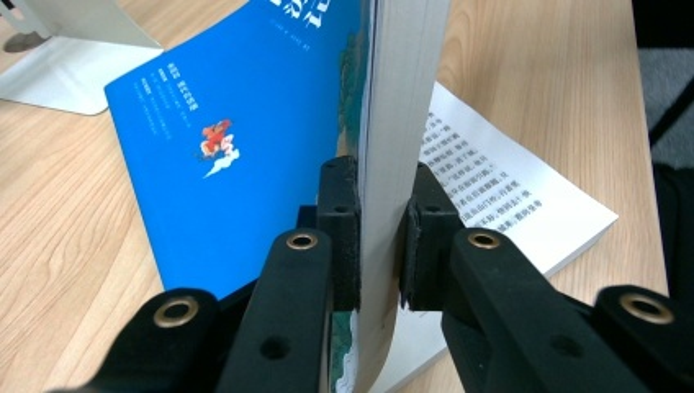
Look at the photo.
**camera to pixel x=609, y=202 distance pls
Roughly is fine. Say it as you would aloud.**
one hundred seventy-four millimetres

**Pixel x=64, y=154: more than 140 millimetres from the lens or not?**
yes

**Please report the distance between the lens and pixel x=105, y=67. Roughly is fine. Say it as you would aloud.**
two hundred ninety-five millimetres

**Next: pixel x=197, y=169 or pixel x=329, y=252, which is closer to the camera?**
pixel x=329, y=252

